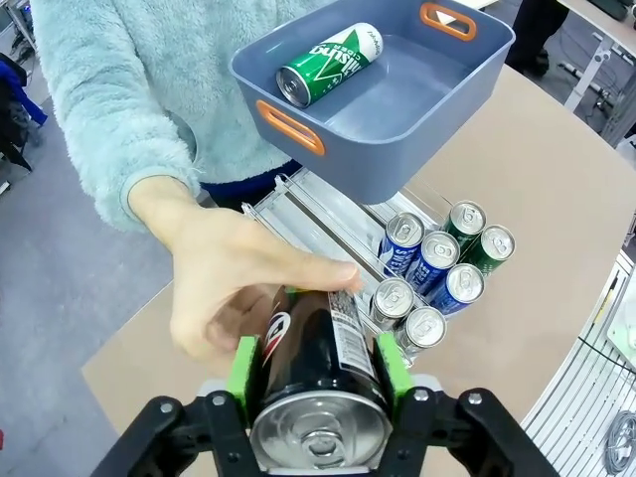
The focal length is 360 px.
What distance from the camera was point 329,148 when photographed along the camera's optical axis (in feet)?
0.946

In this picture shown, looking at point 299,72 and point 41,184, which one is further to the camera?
point 41,184

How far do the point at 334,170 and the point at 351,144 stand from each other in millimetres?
53

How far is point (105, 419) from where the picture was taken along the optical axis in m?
1.272

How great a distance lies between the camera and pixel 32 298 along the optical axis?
1499 mm

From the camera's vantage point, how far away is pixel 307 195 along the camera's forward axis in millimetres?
638

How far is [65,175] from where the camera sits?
71.40 inches

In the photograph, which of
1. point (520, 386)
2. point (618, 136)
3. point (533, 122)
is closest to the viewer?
point (520, 386)

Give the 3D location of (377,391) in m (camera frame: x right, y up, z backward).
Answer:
(0.018, -0.049, -0.108)

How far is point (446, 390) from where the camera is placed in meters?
0.503

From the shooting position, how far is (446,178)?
0.643 m

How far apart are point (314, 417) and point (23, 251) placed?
2.335 metres

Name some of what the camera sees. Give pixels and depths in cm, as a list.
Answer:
- black can (318, 343): 12.5 cm

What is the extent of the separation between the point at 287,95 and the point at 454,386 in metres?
0.478

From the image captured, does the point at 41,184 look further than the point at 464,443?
Yes

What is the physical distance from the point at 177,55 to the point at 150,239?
1.401m

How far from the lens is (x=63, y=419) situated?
125.3 centimetres

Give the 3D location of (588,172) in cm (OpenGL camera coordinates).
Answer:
(60.8, 15.7, -63.9)
